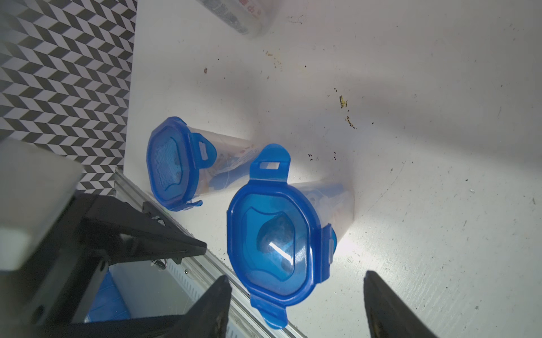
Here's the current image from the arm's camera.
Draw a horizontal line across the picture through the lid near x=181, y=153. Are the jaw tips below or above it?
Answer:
Below
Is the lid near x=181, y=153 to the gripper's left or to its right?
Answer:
Left
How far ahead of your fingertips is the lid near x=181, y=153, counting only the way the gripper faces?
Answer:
Approximately 10.8 centimeters
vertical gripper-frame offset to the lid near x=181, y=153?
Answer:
Up 2.7 centimeters
